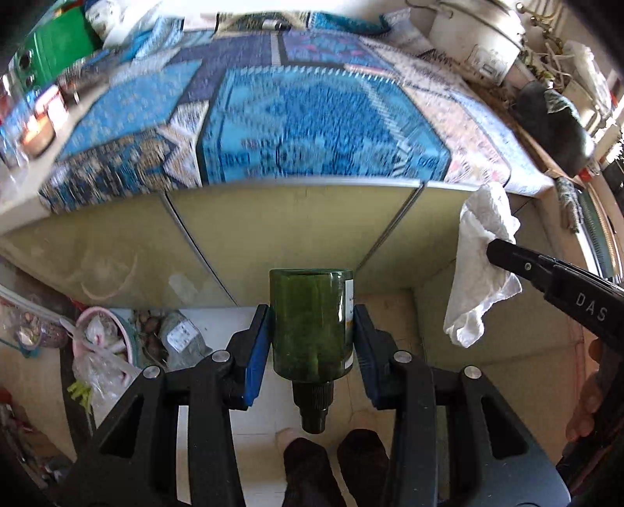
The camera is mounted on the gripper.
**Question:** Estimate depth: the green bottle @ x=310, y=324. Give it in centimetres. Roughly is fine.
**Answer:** Approx. 10 centimetres.

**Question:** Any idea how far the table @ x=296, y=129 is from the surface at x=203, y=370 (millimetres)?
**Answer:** Approx. 194 millimetres.

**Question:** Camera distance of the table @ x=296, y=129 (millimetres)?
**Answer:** Approx. 191 millimetres.

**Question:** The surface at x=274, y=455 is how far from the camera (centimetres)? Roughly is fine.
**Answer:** Approx. 61 centimetres.

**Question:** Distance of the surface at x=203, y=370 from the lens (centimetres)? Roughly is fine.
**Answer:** Approx. 6 centimetres.

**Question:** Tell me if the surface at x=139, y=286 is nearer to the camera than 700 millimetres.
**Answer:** Yes.

